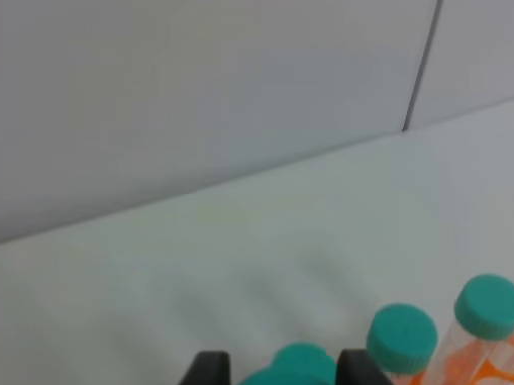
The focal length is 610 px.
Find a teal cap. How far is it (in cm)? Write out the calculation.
Pixel: (401, 338)
Endpoints: (391, 371), (413, 306)
Apparent size = sqrt((413 - 391)^2 + (371 - 306)^2) = 69 px
Real size ≈ 2.2 cm
Depth = focal length * real size / apparent size = 610 * 2.2 / 69 = 19.4 cm
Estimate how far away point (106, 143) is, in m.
0.364
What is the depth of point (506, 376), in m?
0.259
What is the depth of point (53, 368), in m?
0.316
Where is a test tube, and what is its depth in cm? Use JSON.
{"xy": [489, 305], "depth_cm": 20.1}
